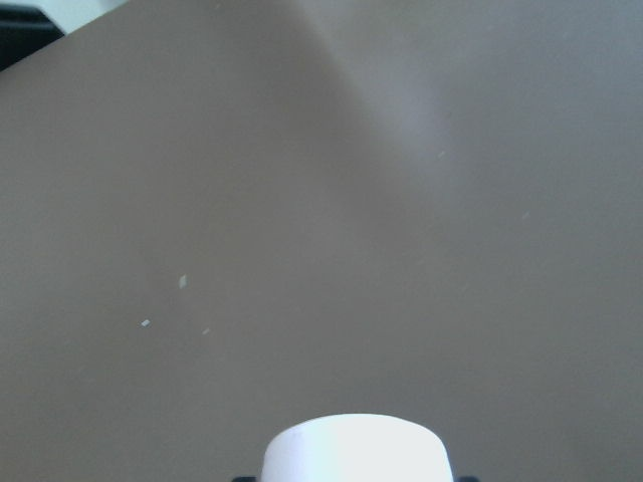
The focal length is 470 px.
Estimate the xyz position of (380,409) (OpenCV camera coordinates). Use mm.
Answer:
(39, 110, 310)

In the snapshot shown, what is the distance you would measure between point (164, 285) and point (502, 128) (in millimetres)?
283

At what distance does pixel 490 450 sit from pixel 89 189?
334 mm

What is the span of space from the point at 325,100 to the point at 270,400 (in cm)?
22.8

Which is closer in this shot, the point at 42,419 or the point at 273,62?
the point at 42,419

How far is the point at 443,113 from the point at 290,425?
0.258m

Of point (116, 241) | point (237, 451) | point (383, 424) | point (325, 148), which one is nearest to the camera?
point (383, 424)

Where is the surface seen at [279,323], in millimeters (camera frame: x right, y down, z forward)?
(-29, 55, 323)

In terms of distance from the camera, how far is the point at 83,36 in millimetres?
376

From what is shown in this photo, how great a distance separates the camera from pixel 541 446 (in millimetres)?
308

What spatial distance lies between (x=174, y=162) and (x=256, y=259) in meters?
0.099

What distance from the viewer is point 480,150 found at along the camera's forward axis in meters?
0.363

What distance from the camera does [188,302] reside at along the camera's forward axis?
325 mm

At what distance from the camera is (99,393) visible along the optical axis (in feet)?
1.010

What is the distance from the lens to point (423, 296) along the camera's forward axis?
331 millimetres

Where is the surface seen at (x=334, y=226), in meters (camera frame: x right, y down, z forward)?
(0.009, -0.013, 0.343)

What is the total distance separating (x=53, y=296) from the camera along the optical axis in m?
0.323

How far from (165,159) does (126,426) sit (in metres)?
0.189

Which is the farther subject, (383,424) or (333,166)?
(333,166)

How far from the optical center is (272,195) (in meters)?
0.348

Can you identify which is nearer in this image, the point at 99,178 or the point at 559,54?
the point at 99,178

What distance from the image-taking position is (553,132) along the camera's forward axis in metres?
0.369

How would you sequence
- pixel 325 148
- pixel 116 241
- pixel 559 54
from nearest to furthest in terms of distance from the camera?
pixel 116 241, pixel 325 148, pixel 559 54
